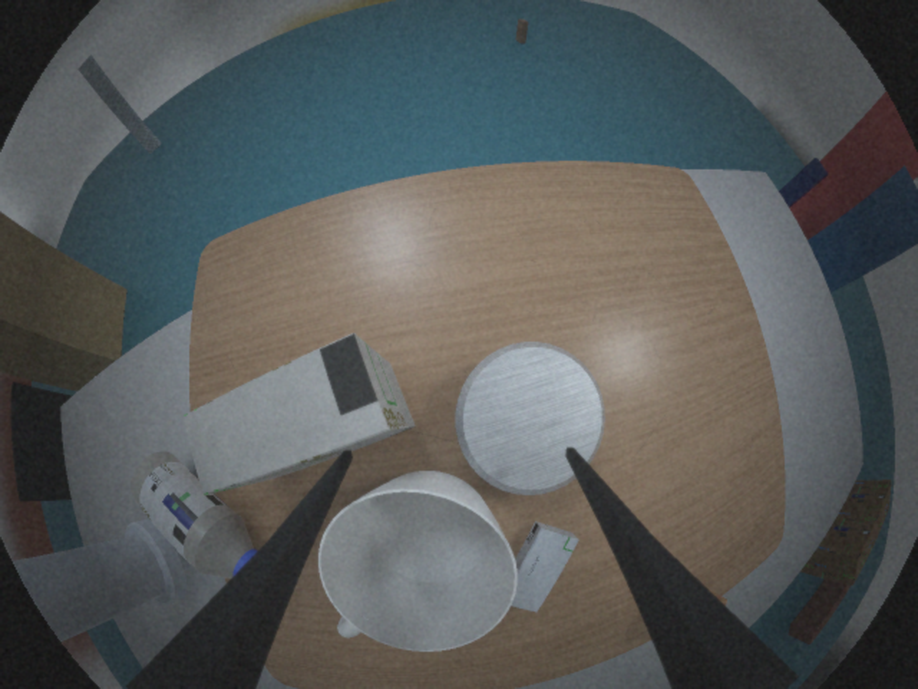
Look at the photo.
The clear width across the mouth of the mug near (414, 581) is 3 inches.
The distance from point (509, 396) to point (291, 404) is 4 inches.
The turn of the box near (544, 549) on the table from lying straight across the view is 66°.
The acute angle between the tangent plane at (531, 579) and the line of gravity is 90°.
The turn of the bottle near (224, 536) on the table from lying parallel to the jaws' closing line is 23°.
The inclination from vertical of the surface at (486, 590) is 3°.
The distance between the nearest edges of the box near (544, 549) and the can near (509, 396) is 1 inch.
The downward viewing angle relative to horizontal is 76°.
